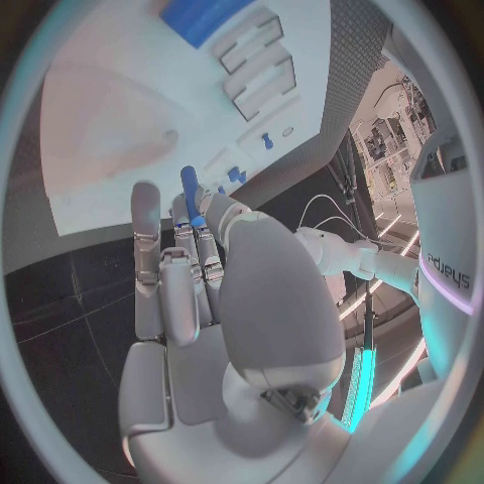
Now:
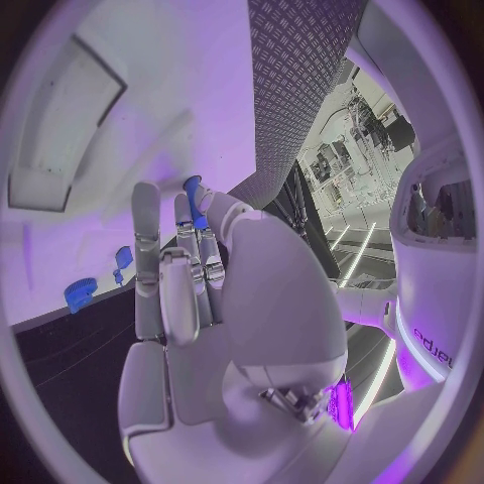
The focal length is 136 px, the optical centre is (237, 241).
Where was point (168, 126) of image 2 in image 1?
[288, 99]
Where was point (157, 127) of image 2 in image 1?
[284, 98]
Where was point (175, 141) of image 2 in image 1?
[288, 106]
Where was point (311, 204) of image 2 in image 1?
[362, 179]
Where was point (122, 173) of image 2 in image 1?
[263, 115]
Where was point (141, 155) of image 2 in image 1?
[274, 109]
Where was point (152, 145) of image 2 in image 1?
[280, 106]
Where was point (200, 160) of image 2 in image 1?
[293, 119]
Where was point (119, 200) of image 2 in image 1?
[253, 129]
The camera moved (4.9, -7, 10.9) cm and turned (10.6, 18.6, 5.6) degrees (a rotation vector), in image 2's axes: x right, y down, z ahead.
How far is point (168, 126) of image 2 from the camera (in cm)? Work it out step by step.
Same point in image 1: (288, 99)
Lens distortion: too large to triangulate
Depth ≈ 7.1 cm
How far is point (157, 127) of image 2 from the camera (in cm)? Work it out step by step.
Same point in image 1: (284, 98)
Lens distortion: too large to triangulate
Depth ≈ 6.6 cm
